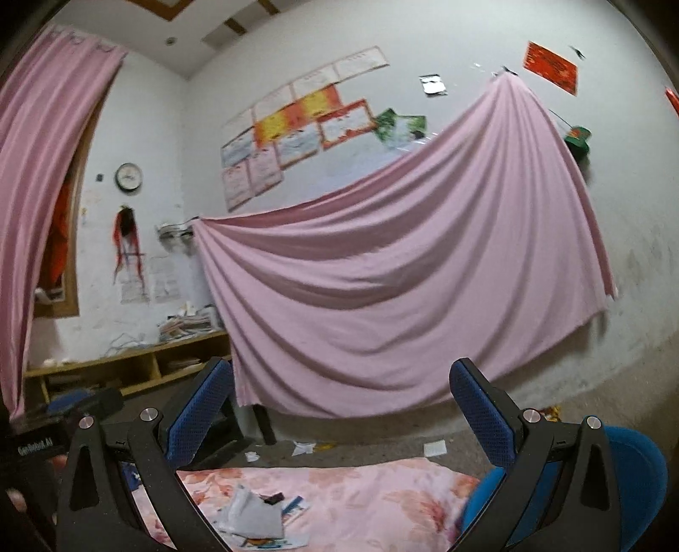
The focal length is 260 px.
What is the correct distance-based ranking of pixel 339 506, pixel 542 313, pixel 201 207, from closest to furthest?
pixel 339 506, pixel 542 313, pixel 201 207

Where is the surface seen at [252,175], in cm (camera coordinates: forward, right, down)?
(130.2, -46.4, -59.5)

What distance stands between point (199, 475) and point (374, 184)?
1079 millimetres

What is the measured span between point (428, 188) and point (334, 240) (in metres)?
0.437

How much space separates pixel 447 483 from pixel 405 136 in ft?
3.904

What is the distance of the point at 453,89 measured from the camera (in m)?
0.888

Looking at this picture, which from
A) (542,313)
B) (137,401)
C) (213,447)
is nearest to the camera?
(542,313)

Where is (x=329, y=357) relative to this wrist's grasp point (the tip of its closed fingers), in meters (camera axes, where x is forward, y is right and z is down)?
(0.911, -0.031, 0.267)

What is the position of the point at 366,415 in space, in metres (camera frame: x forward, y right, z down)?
(0.964, 0.123, 0.538)

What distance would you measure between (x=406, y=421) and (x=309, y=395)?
456 millimetres

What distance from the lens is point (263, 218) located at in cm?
118.8

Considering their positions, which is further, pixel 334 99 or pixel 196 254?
pixel 196 254

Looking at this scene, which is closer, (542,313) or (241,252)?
(542,313)

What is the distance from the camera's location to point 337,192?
1057mm

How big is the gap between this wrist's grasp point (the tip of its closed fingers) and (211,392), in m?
0.067

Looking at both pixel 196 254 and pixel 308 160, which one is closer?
pixel 308 160

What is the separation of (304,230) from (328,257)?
0.158 metres

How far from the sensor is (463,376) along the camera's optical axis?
8.9cm

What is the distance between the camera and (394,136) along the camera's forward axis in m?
1.013

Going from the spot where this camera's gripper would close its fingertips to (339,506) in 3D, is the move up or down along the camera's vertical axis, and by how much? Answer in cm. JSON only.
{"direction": "down", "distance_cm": 22.2}

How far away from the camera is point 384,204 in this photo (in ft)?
3.248

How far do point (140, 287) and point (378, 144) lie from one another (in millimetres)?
1412

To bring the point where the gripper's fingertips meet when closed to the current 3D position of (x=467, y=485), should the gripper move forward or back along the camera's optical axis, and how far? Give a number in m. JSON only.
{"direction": "forward", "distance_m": 0.111}

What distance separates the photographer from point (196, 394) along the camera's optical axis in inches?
2.97

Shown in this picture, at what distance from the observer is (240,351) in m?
1.175

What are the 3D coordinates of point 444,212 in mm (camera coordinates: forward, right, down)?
(906, 411, -266)

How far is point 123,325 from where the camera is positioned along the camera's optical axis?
97.7 cm
